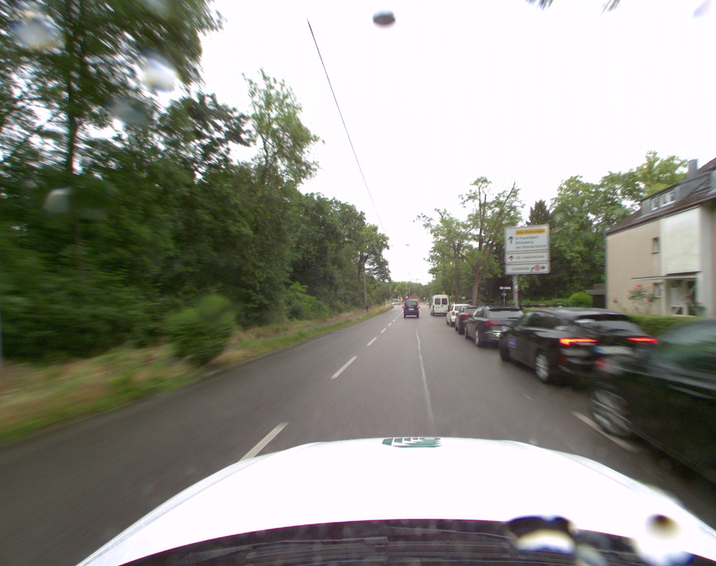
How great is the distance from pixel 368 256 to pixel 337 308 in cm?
2760

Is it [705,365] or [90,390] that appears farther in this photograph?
[90,390]

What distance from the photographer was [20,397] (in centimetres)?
567

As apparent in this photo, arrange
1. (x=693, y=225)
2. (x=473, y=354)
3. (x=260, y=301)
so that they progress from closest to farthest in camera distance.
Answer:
1. (x=473, y=354)
2. (x=693, y=225)
3. (x=260, y=301)

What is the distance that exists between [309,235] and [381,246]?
34.8 metres

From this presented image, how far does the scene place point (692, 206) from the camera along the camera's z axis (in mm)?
16042

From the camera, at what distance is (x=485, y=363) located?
832 cm

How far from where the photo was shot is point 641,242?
2025 cm

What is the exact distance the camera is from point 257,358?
1207 centimetres

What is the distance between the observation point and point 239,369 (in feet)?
31.4

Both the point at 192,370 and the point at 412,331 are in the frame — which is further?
the point at 412,331

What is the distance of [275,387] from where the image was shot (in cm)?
694

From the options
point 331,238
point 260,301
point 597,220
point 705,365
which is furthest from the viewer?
point 331,238

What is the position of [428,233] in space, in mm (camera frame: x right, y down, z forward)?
(8024, -5392, 39298)

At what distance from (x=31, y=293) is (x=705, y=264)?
26.6m

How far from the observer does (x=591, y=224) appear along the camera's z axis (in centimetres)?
3312

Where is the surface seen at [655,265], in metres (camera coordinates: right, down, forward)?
(17.52, -1.06, 18.82)

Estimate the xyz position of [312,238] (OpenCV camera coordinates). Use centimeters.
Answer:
(-488, -504, 4275)

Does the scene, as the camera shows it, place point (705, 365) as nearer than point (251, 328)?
Yes

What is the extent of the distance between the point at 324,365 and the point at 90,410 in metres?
4.63

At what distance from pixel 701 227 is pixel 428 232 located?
25740 millimetres

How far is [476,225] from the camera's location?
2837 centimetres

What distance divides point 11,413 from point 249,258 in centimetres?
1737
